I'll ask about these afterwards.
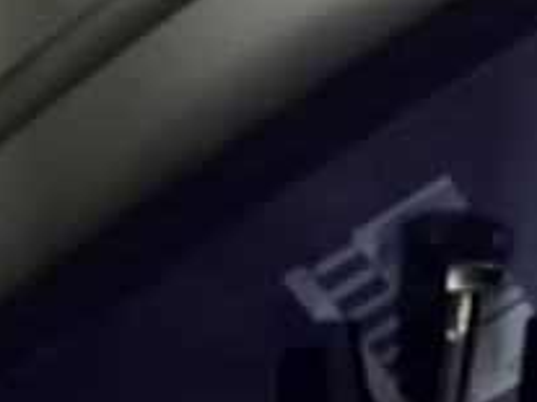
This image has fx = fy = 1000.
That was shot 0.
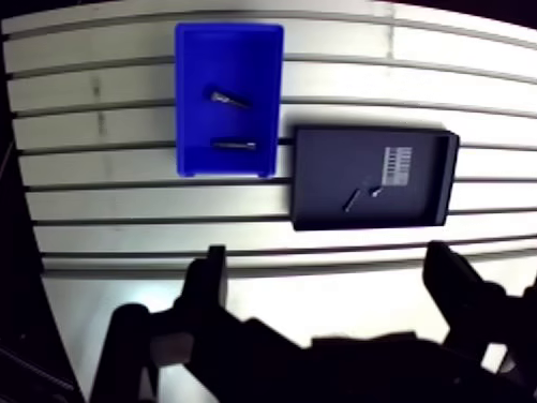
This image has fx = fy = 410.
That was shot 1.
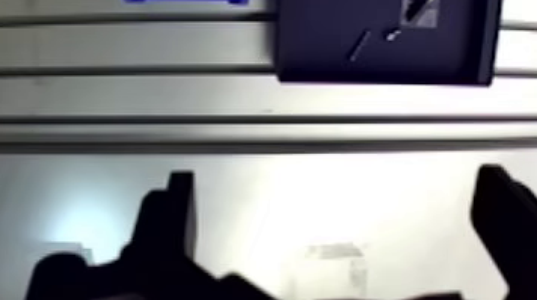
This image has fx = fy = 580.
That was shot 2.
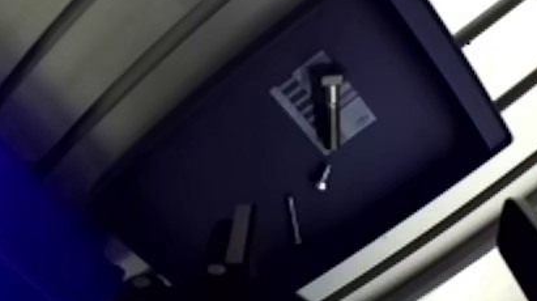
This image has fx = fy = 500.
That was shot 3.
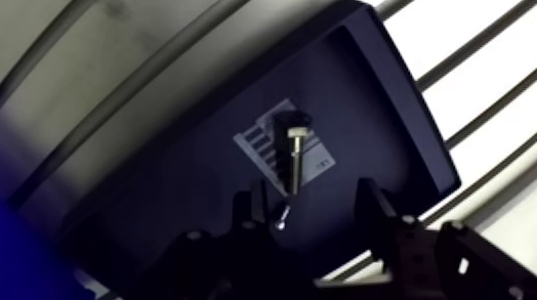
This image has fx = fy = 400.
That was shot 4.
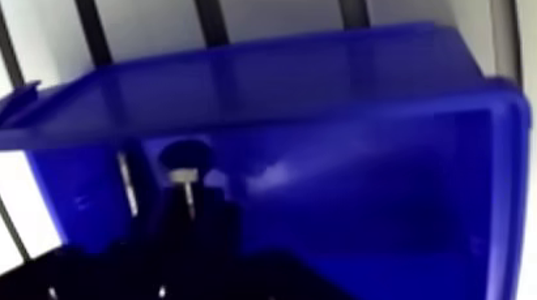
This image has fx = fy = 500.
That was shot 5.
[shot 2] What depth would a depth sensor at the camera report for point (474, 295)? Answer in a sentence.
In camera coordinates, point (474, 295) has a depth of 26.0 inches.
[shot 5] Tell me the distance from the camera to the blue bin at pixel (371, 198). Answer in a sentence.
From where the picture was taken, the blue bin at pixel (371, 198) is about 7.4 inches away.
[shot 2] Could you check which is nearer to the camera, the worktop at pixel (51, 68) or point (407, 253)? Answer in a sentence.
Between the worktop at pixel (51, 68) and point (407, 253), the one that comes first in depth is the worktop at pixel (51, 68).
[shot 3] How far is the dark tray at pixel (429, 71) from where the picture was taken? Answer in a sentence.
The dark tray at pixel (429, 71) lies at roughly 10.3 inches from the camera.
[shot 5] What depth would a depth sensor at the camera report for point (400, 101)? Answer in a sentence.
The estimated depth of point (400, 101) from the camera is 3.7 inches.
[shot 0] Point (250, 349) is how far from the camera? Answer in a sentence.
The range from the camera to point (250, 349) is 7.5 inches.
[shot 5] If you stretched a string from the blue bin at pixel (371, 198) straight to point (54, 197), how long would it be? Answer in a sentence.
Taking depth into account, the blue bin at pixel (371, 198) and point (54, 197) are 4.9 inches apart.
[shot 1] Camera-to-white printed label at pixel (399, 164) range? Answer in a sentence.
The camera depth at the white printed label at pixel (399, 164) is 19.8 inches.
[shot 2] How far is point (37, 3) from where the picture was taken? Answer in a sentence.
The camera depth at point (37, 3) is 19.2 inches.
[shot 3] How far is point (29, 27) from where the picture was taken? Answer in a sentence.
Point (29, 27) is at a depth of 9.9 inches.
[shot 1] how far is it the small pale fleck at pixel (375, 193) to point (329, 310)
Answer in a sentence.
Between the small pale fleck at pixel (375, 193) and point (329, 310), the distance is 7.3 inches.
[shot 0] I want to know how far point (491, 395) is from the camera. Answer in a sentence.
The depth of point (491, 395) is 7.8 inches.
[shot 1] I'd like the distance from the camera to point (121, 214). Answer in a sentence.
The distance from the camera to point (121, 214) is 19.8 inches.
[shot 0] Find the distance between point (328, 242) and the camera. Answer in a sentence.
In camera coordinates, point (328, 242) has a depth of 7.1 inches.
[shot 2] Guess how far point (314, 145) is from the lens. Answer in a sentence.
From the lens, point (314, 145) is about 22.4 inches away.
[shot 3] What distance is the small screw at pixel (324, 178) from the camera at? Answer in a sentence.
The camera is separated from the small screw at pixel (324, 178) by 11.2 inches.
